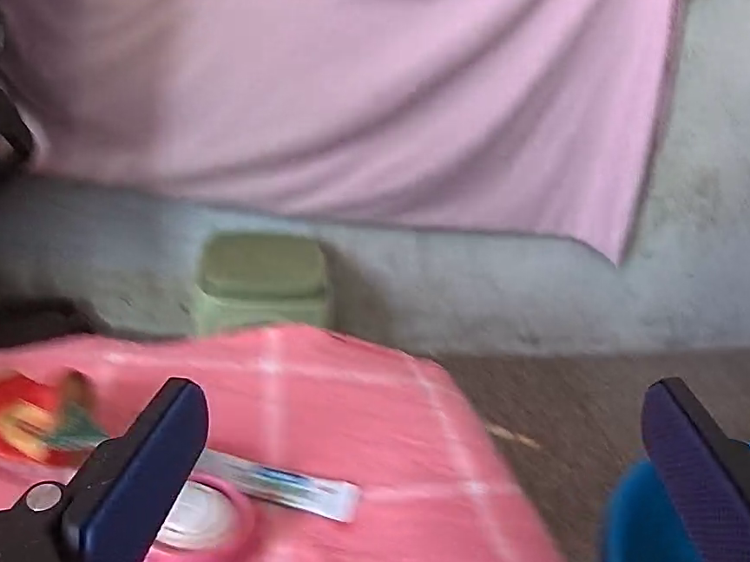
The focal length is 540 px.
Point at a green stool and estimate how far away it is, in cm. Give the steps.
Position in the image: (253, 279)
Edges: (193, 286), (328, 276)
Span in pixels = sqrt((328 - 193)**2 + (286 - 276)**2) = 135 px
Real span ~ 23.5 cm
Depth = focal length * real span / span in pixels = 540 * 23.5 / 135 = 94.0 cm
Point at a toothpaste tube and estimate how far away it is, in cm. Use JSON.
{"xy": [297, 491], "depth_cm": 24.3}
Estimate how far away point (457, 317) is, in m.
1.267
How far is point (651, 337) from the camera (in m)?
1.429
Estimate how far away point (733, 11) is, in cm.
109.1
